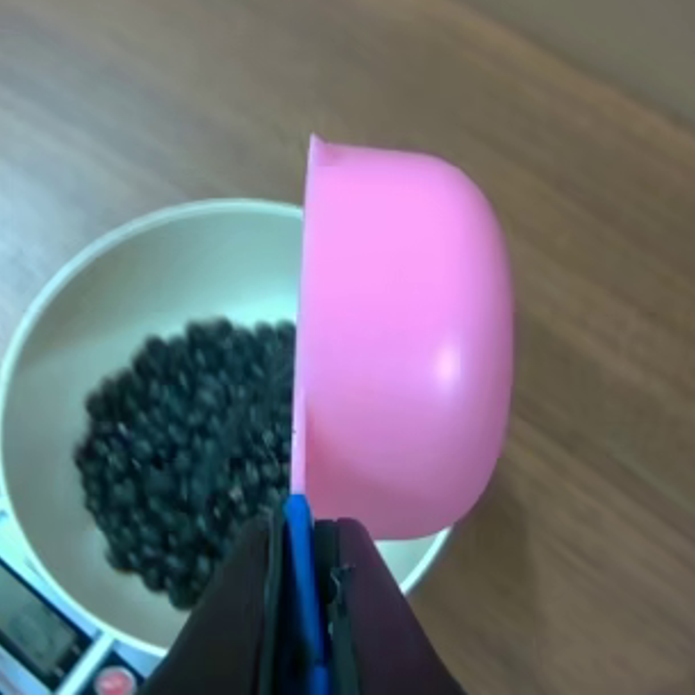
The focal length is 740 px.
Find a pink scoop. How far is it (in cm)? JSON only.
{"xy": [402, 349], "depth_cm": 11.4}
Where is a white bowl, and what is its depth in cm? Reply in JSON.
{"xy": [201, 260], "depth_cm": 31.6}
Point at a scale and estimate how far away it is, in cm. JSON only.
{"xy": [23, 646], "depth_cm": 29.8}
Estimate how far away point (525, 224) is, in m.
0.42
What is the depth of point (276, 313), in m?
0.34
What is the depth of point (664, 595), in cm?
33.8
